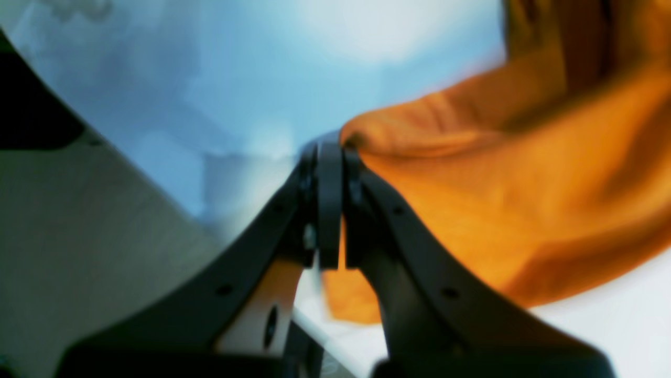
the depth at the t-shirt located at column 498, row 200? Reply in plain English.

Around 15.1 cm.

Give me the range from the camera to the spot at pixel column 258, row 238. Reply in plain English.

Roughly 7.3 cm.

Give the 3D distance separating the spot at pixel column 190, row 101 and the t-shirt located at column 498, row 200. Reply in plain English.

It's about 18.5 cm.

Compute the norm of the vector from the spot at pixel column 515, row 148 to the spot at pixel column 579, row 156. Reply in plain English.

I'd say 3.4 cm.

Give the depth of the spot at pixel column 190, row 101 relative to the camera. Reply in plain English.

The spot at pixel column 190, row 101 sits about 17.4 cm away.

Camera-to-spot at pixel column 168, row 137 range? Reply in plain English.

Depth: 17.8 cm.

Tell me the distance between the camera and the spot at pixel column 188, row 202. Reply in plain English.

Looks like 18.4 cm.

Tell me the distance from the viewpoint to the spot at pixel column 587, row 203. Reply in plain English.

The camera is 15.2 cm from the spot at pixel column 587, row 203.

